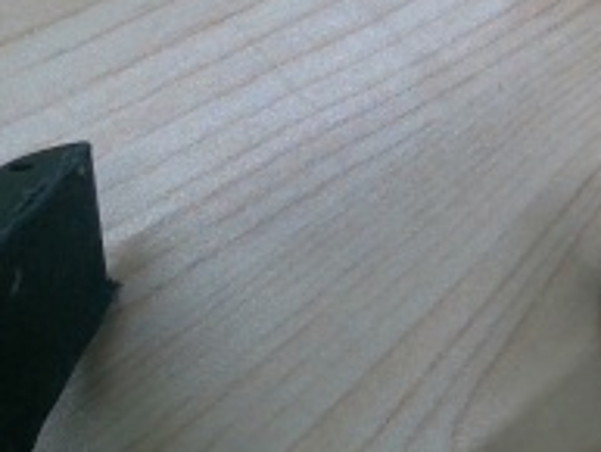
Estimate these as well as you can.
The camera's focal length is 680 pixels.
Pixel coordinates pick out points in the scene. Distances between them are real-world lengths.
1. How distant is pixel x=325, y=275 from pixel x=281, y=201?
It comes to 0.6 in.
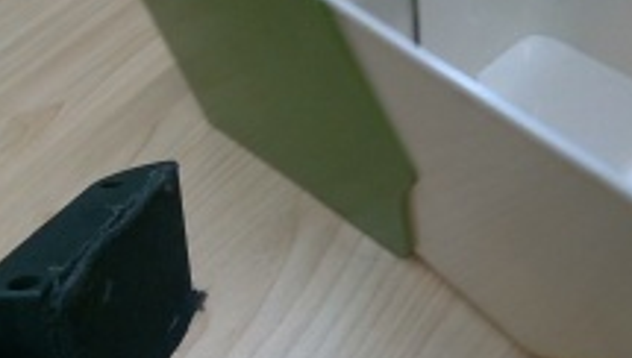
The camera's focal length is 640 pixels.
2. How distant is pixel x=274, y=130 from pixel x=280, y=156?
It comes to 0.7 in.
